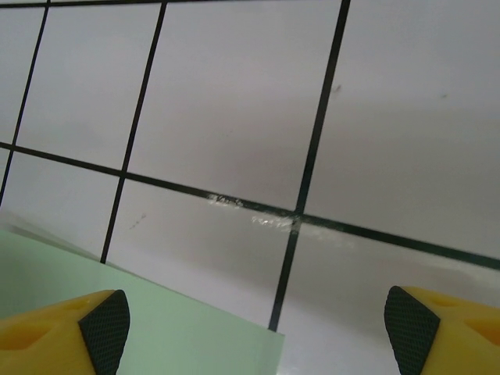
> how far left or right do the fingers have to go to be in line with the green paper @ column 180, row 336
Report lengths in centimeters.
left: 3.6 cm
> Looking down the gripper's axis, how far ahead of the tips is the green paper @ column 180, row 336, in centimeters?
3.2 cm
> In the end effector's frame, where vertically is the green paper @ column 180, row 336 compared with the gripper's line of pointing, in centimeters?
down: 5.5 cm
